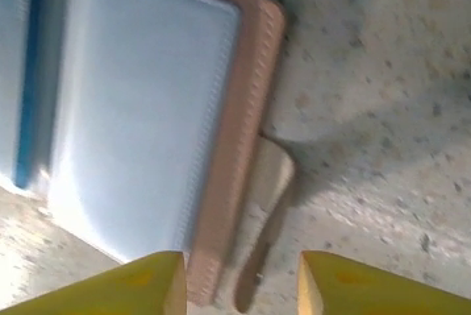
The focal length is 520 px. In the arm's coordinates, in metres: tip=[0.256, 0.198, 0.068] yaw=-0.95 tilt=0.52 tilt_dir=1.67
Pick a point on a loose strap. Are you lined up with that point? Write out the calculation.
Loose strap: at (265, 186)
Spot straight below the gripper: (335, 167)
Offset right in the image: about -0.021 m
Offset up in the image: about -0.009 m
Image right, in the arm's axes = (cos(yaw), sin(yaw)) = (cos(-0.95), sin(-0.95)) = (0.582, -0.813)
Image up, in the arm's axes = (-sin(yaw), cos(yaw)) = (0.813, 0.582)
Move = offset right * image right + offset up * image up = -0.021 * (0.582, -0.813) + (-0.009) * (0.813, 0.582) = (-0.020, 0.012) m
Goal = tip + move = (0.256, 0.198) + (-0.020, 0.012) = (0.236, 0.210) m
Length of the move = sqrt((-0.020)^2 + 0.012^2) = 0.023 m
Lined up (within 0.02 m)? 0.023 >= 0.02, so no
